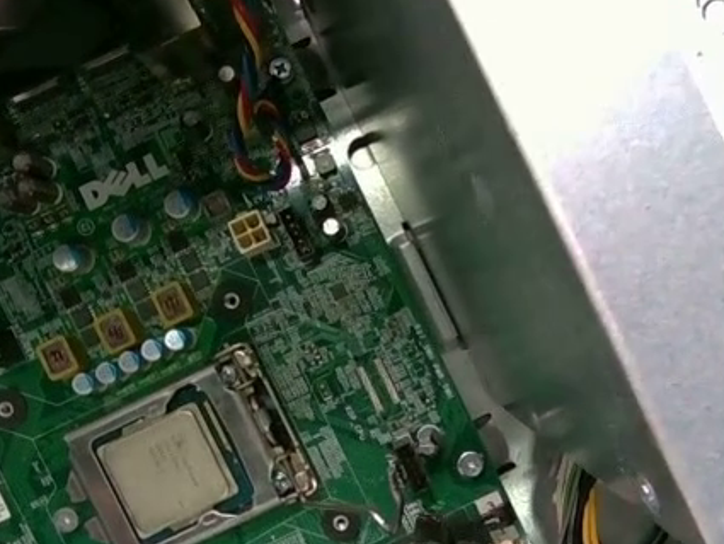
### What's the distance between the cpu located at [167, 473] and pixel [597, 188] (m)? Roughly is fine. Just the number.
0.17

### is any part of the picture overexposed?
yes, the upper right is washed out

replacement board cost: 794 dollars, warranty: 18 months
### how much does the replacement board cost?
the replacement board costs 794 dollars.

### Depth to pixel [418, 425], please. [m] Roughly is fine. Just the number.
0.20

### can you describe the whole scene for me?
it's a look inside a computer case, with a green dell motherboard on the left and a large metal panel on the right. a processor sits in its socket near the bottom, with capacitors and square yellowish parts above it. bundles of colored wires show at the top and bottom right.

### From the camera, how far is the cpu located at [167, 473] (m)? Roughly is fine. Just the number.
0.20

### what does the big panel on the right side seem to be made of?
bare silvery metal

